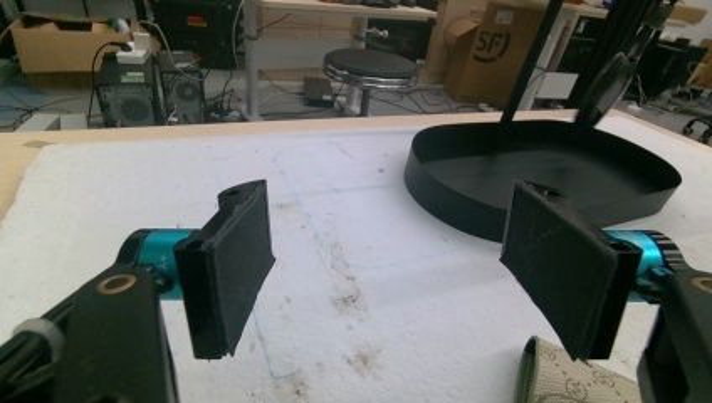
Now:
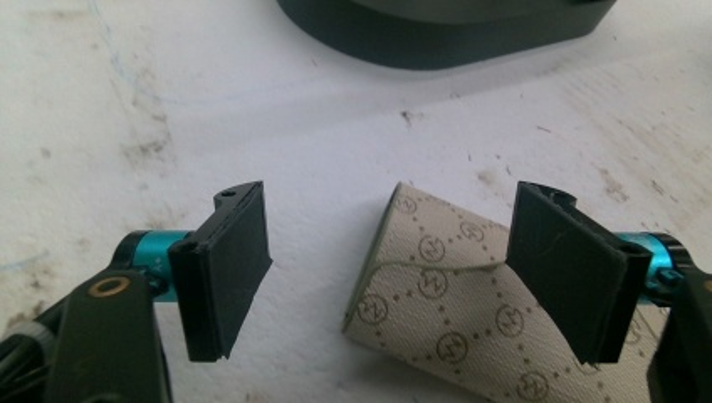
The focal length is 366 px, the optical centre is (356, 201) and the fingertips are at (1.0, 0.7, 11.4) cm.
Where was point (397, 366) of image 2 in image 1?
out of view
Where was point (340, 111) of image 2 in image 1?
[470, 276]
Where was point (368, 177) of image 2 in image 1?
[501, 330]
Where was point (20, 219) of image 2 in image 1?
[281, 345]
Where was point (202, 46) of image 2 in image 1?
[368, 226]
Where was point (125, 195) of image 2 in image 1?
[339, 333]
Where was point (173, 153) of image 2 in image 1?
[364, 304]
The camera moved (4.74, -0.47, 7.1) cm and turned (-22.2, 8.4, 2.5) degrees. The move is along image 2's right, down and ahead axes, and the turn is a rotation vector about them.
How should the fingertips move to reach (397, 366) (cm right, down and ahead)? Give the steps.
Match in image 1: out of view, so can't triangulate
Depth by eye ~ 11.9 cm
Right of the camera = (x - centre x) * depth / focal length = (397 - 356) * 11.9 / 366 = 1.3 cm
Down from the camera = (y - centre y) * depth / focal length = (366 - 201) * 11.9 / 366 = 5.4 cm
From the fingertips = (right, down, depth) - fingertips = (1.3, 5.4, 11.9) - (1.0, 0.7, 11.4) = (0.3, 4.7, 0.5) cm
Between the fingers? no
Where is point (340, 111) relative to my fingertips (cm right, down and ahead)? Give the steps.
Match in image 1: (470, 276)
Lens distortion: small
Without the rotation = (470, 276) rotated by (22.2, -8.4, -2.5) degrees = (413, 128)
Shift in x = 413 - 340 = 73 px
Pixels from centre = 413 - 356 = 57 px
Depth = (focal length * move right - pixels from centre * move ahead) / shift = (366 * 4.74 - 57 * 7.1) / 73 = (1734.84 - 404.7) / 73 = 1330.14 / 73 = 18.2 cm
Right of the camera = (x - centre x) * depth / focal length = (340 - 356) * 18.2 / 366 = -0.8 cm
Down from the camera = (y - centre y) * depth / focal length = (111 - 201) * 18.2 / 366 = -4.5 cm
From the fingertips = (right, down, depth) - fingertips = (-0.8, -4.5, 18.2) - (1.0, 0.7, 11.4) = (-1.8, -5.2, 6.8) cm
Between the fingers? no
